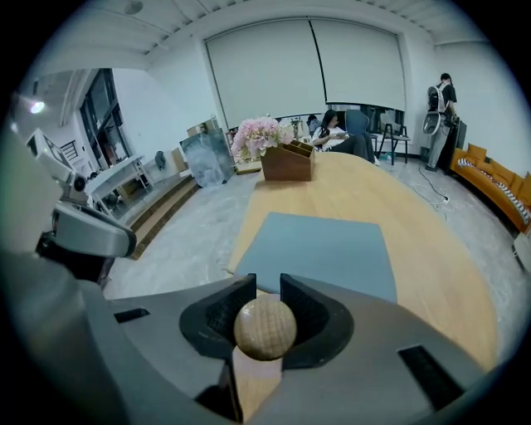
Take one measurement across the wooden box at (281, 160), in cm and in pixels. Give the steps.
Actual span ≈ 16.5 cm
Endpoints: (260, 160), (314, 160)
Span in pixels = 314 - 260 = 54 px
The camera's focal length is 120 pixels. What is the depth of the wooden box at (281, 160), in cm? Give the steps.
Depth = focal length * actual span / span in pixels = 120 * 16.5 / 54 = 36.7 cm
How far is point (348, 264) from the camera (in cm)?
14.7
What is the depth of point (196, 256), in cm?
81.8
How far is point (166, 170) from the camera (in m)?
2.137
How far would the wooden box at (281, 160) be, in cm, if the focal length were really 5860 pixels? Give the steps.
Depth = focal length * actual span / span in pixels = 5860 * 16.5 / 54 = 1790.6 cm
